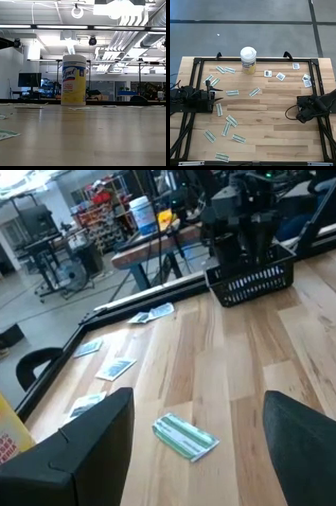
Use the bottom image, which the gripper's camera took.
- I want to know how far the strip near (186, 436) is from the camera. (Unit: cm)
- 36.2 centimeters
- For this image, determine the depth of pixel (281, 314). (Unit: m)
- 0.547 meters
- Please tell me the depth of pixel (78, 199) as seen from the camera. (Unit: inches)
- 197.5 inches
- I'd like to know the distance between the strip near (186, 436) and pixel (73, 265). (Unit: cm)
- 475.3 centimeters
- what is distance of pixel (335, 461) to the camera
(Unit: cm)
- 6.8 centimeters
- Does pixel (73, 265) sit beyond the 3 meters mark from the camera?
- Yes
